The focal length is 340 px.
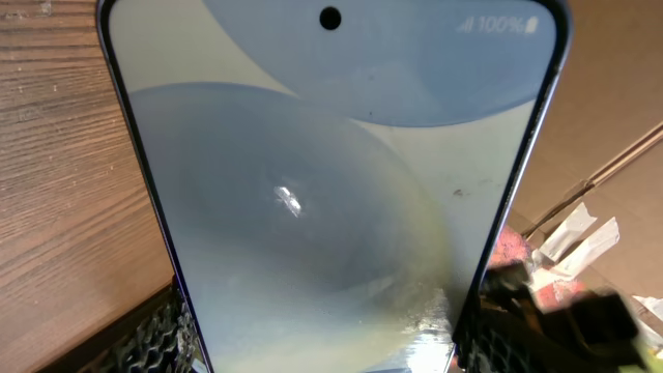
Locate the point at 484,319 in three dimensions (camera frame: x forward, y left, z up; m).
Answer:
(0.081, -0.037, -0.032)

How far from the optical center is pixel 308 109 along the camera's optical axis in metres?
0.062

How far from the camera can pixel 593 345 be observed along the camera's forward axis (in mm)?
274

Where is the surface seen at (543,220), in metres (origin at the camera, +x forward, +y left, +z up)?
(0.879, -0.555, -0.086)

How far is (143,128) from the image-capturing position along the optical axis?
0.209ft

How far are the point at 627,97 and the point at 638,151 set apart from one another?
12.2 centimetres

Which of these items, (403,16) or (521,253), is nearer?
(403,16)

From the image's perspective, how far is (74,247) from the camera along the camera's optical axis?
0.785 feet

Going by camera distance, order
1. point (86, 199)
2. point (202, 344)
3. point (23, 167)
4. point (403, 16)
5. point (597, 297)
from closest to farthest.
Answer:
1. point (403, 16)
2. point (202, 344)
3. point (23, 167)
4. point (86, 199)
5. point (597, 297)

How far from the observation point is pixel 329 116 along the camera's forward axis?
0.063 meters

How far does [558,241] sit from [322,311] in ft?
3.270

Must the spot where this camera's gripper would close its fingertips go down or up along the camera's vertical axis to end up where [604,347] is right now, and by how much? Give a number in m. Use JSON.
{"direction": "down", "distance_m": 0.096}

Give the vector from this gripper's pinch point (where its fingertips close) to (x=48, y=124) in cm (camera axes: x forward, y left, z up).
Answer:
(7.1, 14.1, 6.5)

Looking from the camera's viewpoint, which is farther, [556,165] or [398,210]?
[556,165]

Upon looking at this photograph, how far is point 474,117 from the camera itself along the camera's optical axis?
6.2cm

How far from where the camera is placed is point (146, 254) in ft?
1.065

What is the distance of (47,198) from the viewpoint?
0.195 meters

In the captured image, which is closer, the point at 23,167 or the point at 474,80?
the point at 474,80

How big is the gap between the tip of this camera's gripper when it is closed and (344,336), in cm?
1.0

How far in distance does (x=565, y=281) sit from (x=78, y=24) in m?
1.122

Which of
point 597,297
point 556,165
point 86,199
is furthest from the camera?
point 556,165

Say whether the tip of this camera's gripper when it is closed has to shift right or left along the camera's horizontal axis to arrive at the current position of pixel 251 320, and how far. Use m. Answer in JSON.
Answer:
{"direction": "left", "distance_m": 0.021}

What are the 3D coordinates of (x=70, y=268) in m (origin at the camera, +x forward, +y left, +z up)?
(0.252, 0.198, -0.062)

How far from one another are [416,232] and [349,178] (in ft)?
0.068

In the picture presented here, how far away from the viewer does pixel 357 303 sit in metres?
0.089

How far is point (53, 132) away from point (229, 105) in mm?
167

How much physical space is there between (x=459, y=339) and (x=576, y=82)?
0.844 meters
